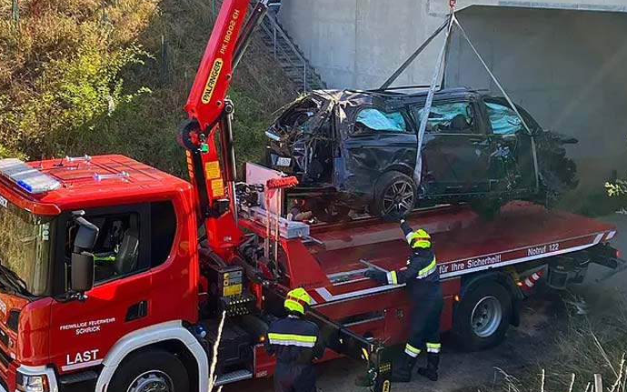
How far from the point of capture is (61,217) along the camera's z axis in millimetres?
5040

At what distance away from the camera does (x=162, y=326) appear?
571 centimetres

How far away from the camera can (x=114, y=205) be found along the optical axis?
5.33 meters

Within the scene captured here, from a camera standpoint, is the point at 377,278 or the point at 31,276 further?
the point at 377,278

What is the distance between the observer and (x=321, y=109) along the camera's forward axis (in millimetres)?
7907

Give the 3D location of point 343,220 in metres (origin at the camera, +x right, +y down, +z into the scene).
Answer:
(0.37, 0.30, 8.11)

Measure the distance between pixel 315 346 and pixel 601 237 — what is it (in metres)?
5.27

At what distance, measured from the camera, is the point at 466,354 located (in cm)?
792

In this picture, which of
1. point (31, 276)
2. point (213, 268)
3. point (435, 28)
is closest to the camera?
point (31, 276)

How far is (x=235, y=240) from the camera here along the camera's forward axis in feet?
22.0

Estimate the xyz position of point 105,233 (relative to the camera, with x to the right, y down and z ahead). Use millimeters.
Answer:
(-1721, 309, 5468)

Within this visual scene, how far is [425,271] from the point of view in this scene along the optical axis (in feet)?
22.5

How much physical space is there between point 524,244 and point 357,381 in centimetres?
338

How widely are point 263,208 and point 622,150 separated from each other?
1258 cm

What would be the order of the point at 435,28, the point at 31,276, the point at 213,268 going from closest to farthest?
the point at 31,276
the point at 213,268
the point at 435,28

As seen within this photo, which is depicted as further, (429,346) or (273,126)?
(273,126)

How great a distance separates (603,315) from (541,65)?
23.0ft

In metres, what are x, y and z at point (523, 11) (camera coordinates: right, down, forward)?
(4.19, -3.67, 13.33)

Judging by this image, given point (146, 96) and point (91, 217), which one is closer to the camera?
point (91, 217)

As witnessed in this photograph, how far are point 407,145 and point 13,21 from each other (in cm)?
988

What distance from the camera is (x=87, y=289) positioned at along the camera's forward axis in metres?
4.94

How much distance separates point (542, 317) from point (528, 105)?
6.63 metres

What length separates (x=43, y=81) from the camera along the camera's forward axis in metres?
12.7
